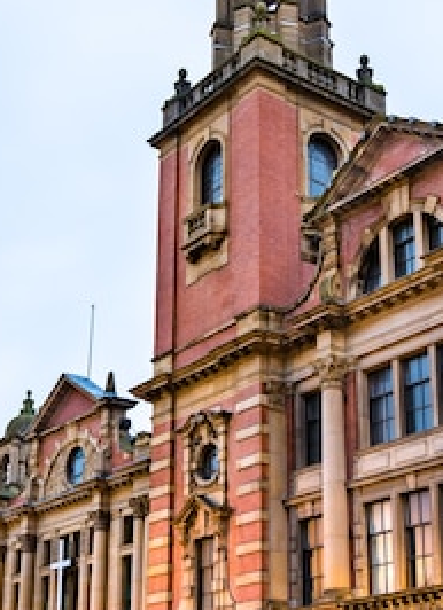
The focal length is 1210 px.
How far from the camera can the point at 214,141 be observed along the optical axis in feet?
122

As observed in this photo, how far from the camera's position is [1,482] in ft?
181

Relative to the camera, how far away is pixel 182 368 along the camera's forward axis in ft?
115

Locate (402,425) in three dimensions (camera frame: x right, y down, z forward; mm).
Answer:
(4215, 2796, 28115)

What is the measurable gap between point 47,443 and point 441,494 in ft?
91.8

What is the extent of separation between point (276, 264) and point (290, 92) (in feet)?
18.8

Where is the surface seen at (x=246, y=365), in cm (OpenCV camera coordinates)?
(68, 161, 3248)

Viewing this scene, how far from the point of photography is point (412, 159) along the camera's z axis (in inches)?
1157

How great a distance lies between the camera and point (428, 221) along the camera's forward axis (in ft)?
93.4

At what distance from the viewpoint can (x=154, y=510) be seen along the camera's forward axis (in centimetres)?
3505

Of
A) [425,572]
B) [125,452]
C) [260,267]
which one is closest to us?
[425,572]

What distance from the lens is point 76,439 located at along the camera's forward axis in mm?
49535

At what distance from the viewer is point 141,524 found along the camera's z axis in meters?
43.6

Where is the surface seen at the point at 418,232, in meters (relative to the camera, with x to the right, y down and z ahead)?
(4.70, -1.72, 28.59)

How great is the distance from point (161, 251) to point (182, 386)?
16.5 ft

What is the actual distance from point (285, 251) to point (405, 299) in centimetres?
635

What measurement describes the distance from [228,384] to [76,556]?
1763 centimetres

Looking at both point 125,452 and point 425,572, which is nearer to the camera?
point 425,572

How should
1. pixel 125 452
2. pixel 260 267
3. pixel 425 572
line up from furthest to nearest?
pixel 125 452 → pixel 260 267 → pixel 425 572

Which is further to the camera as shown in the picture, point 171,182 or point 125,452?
point 125,452

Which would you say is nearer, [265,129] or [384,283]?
[384,283]

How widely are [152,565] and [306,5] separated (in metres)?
18.6

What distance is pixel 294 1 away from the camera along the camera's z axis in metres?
38.7
